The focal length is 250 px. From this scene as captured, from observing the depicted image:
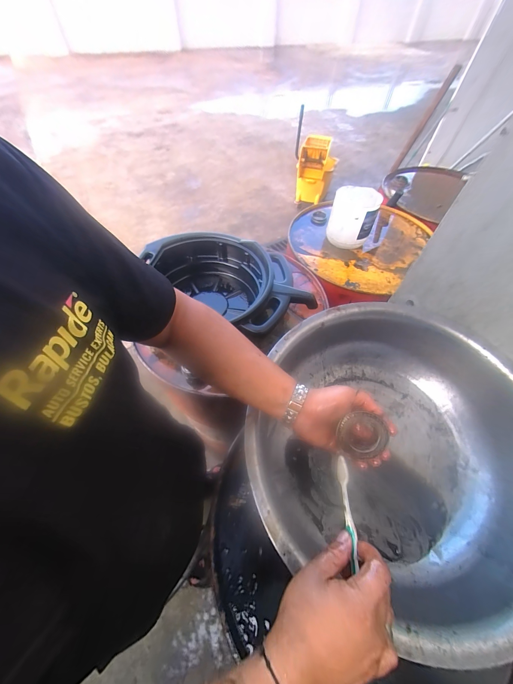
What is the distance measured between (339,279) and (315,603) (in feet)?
2.57

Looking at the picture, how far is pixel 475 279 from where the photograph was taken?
0.43 meters

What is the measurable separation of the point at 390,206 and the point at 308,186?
1.60 m

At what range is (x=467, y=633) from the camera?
0.990ft

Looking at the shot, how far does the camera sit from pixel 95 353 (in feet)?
0.65

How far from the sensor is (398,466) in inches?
19.76

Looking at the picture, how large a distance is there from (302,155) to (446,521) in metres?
2.47

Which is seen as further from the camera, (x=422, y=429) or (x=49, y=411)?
(x=422, y=429)

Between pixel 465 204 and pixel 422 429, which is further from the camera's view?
pixel 422 429

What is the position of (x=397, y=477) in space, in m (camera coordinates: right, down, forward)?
(0.281, 0.269, 0.492)

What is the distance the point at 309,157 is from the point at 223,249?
5.949 ft

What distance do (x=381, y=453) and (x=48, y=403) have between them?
1.261 feet

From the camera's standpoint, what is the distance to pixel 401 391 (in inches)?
22.41

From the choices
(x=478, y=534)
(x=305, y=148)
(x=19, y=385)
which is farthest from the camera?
(x=305, y=148)

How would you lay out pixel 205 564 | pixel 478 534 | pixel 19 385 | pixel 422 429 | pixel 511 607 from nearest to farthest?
pixel 19 385
pixel 511 607
pixel 478 534
pixel 422 429
pixel 205 564

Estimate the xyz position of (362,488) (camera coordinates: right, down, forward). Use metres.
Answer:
(0.204, 0.283, 0.477)

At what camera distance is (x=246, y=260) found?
769 mm

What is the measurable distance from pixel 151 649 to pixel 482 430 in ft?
4.42

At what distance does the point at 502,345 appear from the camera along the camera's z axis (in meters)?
0.44

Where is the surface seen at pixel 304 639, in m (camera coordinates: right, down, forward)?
(0.041, 0.252, 0.210)

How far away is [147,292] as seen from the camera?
0.973ft

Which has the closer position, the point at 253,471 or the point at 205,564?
the point at 253,471

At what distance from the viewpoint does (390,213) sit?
1.04 meters
